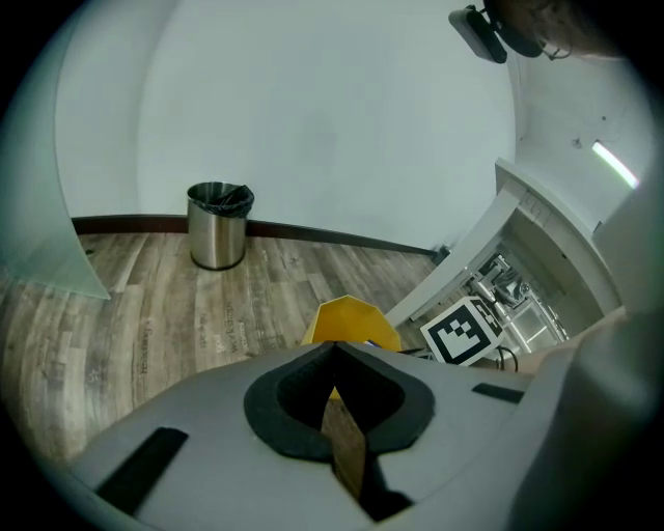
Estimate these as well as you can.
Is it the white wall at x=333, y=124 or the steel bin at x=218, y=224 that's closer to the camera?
the steel bin
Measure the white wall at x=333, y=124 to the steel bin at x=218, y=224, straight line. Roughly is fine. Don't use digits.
sixty-eight centimetres
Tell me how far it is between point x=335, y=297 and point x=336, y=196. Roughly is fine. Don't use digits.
sixty centimetres
